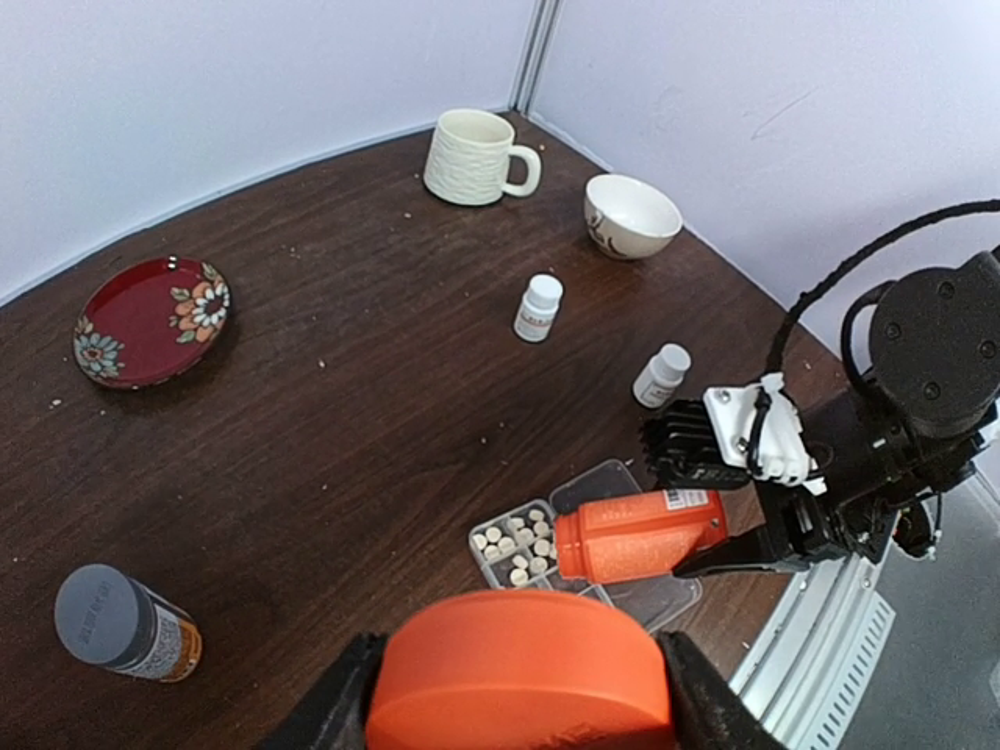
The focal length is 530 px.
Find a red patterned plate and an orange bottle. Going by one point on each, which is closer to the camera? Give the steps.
Red patterned plate: at (147, 327), depth ≈ 39.5 cm
Orange bottle: at (630, 538), depth ≈ 28.8 cm
Depths: 28.8 < 39.5
Closer to the camera: orange bottle
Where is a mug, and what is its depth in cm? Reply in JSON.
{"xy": [474, 147], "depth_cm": 53.0}
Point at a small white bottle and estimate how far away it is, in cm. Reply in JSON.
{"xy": [661, 375], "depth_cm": 44.6}
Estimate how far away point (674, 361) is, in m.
0.438
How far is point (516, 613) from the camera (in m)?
0.071
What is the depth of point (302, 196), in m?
0.549
